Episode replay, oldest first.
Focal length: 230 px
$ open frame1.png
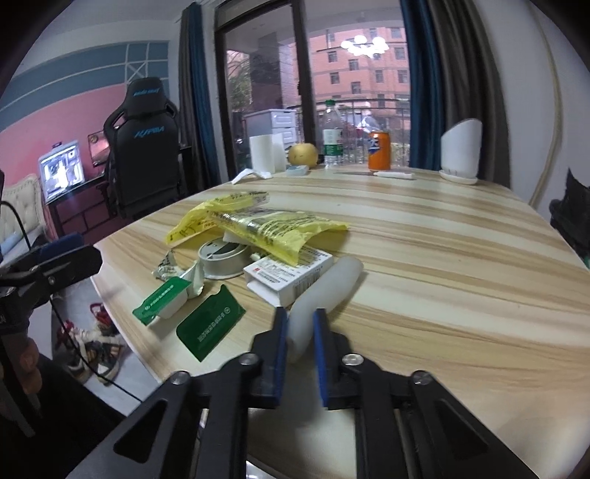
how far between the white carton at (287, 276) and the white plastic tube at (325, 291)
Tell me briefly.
Looks like 2.8cm.
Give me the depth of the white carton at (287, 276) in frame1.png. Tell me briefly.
Depth: 14.7cm.
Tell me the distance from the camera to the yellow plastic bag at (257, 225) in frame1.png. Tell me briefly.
It's roughly 16.1cm from the lens.
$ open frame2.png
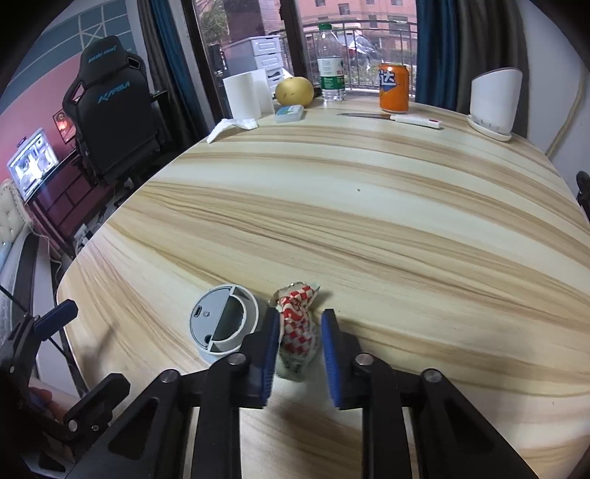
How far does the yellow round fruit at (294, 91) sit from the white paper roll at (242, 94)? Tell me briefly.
The distance is about 11.3cm.
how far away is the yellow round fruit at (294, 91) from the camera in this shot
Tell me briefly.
Depth: 40.1cm.
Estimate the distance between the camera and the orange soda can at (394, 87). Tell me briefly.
Close to 32.6cm.
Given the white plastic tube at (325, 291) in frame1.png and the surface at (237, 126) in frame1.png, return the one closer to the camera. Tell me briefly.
Going with the white plastic tube at (325, 291) in frame1.png.
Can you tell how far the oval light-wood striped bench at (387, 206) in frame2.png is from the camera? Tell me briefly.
About 19.3cm.
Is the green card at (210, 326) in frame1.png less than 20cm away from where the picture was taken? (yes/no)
Yes.
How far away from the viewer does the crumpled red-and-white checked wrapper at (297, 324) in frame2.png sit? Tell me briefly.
Close to 11.8cm.
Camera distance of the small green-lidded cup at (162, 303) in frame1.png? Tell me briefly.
Somewhere near 13.4cm.
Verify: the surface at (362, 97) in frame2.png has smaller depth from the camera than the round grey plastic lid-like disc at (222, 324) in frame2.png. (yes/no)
No.
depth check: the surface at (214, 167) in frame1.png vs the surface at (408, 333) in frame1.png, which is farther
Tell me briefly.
The surface at (214, 167) in frame1.png, I'd say.
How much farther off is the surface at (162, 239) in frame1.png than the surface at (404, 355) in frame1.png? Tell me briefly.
Just about 17.2cm.
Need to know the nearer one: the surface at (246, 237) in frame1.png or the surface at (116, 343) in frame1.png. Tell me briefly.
That's the surface at (246, 237) in frame1.png.
